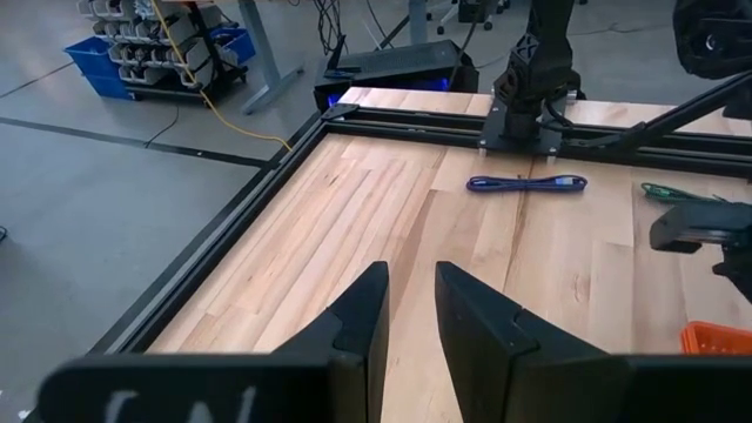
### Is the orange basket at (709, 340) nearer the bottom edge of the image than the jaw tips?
yes

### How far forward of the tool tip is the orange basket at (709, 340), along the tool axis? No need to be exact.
17 cm

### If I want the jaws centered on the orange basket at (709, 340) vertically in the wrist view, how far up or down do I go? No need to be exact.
down: 16 cm

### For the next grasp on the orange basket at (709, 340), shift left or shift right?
right

